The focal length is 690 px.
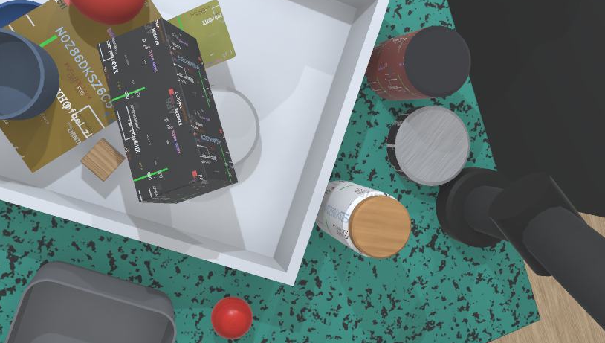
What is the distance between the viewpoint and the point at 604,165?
3.477 ft

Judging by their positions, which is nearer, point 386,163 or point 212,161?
point 212,161

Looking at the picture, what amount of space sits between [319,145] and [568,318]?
1263 millimetres

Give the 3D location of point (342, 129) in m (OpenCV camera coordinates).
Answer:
(0.038, -0.040, 0.668)

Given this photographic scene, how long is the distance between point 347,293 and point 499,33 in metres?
0.66

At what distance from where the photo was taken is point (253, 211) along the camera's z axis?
2.390ft

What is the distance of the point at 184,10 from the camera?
69.7cm

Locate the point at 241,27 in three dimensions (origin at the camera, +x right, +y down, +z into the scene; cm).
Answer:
(-6.3, -14.8, 71.1)

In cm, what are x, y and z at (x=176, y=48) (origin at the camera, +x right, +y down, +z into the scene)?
(-10.5, -10.2, 57.7)

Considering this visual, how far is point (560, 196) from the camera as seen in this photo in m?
0.62

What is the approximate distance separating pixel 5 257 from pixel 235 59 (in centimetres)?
29.9

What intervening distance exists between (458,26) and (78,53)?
0.89 meters

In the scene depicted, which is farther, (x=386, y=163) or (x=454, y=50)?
(x=386, y=163)

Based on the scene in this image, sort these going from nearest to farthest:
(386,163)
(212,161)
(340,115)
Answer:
(212,161), (340,115), (386,163)

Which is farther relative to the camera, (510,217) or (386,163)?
(386,163)

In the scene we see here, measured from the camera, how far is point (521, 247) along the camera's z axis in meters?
0.63

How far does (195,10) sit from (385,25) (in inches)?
8.70

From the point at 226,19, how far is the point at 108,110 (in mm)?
153

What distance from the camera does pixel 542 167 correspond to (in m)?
1.24

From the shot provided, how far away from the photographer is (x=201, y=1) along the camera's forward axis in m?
0.70

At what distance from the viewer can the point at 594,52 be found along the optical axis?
990 mm

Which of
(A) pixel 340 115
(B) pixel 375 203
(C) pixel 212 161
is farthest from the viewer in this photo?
(A) pixel 340 115

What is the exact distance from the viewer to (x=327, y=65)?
73.4 centimetres
